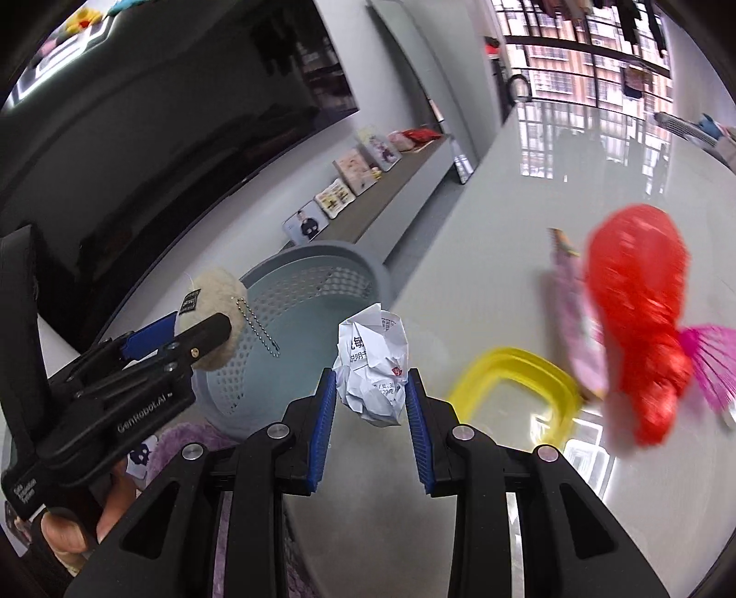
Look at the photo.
Prompt: How much distance separates the camera from the pouch at 211,294?
Response: 17.1 cm

Prompt: Could you tell me how far apart point 540,157 and the glossy white table at 506,207 really are?
Response: 18.8 cm

Prompt: What's the camera's distance to point 213,282?
Response: 17.6 cm

Prompt: How far off is the pink wrapper at 575,322 from whoever took this picture?
Response: 14.1 cm

Prompt: Estimate the real-world distance between point 516,475 and the pouch at 211,294.
Response: 19.3 cm

Prompt: Compared to the crumpled white paper ball at 372,368, how much farther from the lens is the glossy white table at 506,207?
Response: 16.9 cm

Prompt: Say the depth of the basket at 322,271.
Response: 40.6 cm

Prompt: How far away does point 404,250 sit from the point where this was shot?
Response: 144.0 cm

